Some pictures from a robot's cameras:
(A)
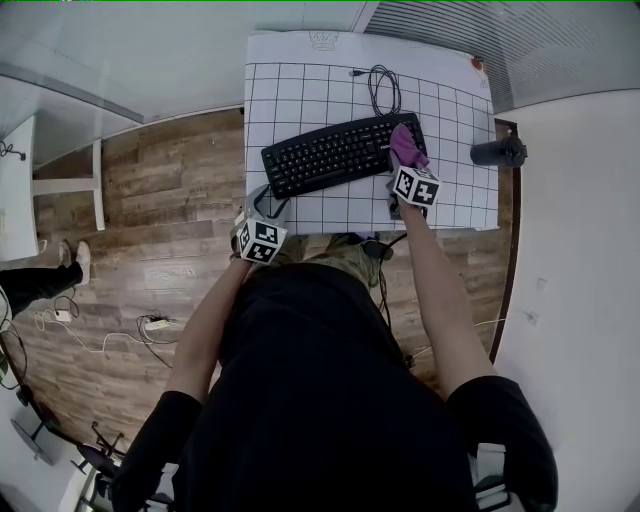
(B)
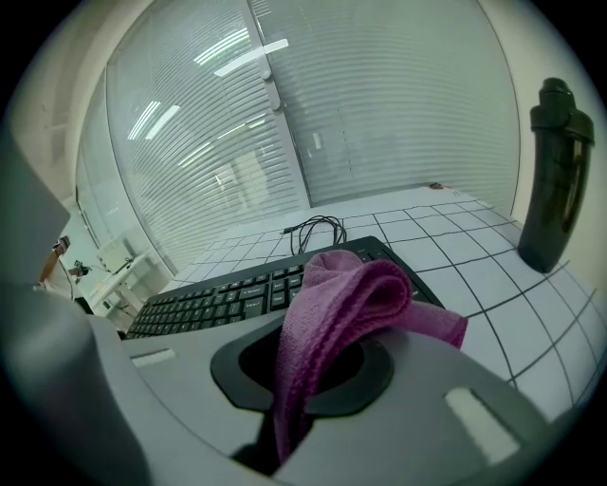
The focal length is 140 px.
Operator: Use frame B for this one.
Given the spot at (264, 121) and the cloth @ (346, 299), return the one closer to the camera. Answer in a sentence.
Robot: The cloth @ (346, 299) is closer to the camera.
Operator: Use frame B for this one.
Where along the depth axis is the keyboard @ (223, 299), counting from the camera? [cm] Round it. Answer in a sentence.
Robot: That's 16cm.
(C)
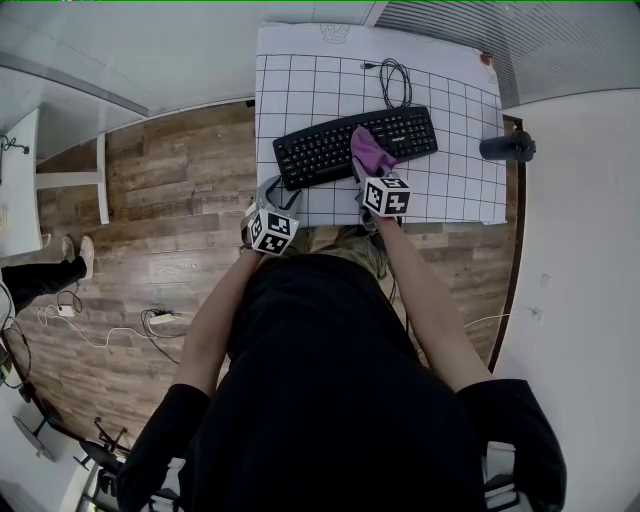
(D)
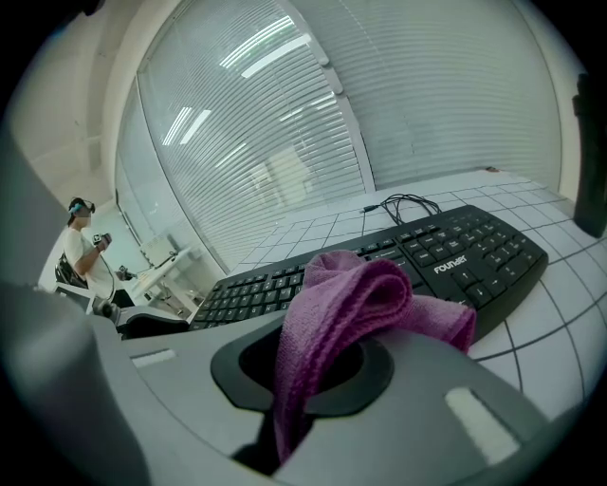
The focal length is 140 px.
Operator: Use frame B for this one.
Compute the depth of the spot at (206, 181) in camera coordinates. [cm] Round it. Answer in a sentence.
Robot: That's 50cm.
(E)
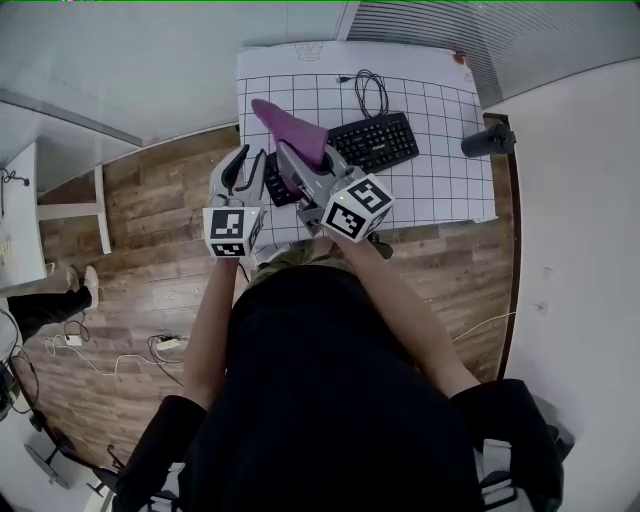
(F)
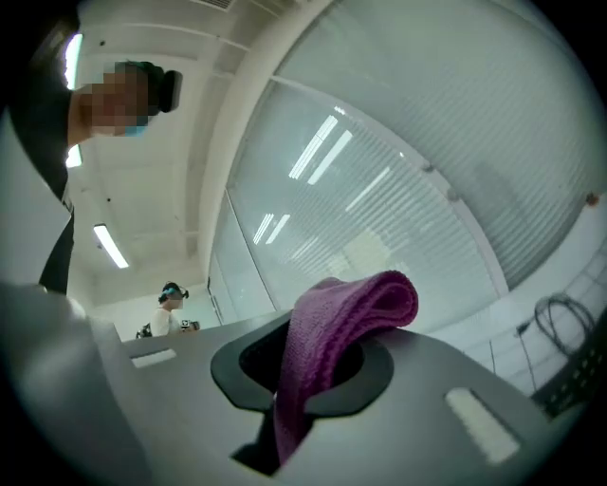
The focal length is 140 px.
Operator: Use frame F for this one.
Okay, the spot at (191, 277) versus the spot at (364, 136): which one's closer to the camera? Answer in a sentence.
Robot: It's the spot at (364, 136).
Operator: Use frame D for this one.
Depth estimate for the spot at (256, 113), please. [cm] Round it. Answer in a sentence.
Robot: It's about 42cm away.
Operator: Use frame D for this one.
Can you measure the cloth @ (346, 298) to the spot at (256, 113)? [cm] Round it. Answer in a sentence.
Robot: The distance is about 65cm.
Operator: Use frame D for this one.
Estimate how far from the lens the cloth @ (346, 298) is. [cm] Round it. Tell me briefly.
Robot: Close to 7cm.
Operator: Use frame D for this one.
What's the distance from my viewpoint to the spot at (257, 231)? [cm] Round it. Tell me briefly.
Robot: Looks like 74cm.
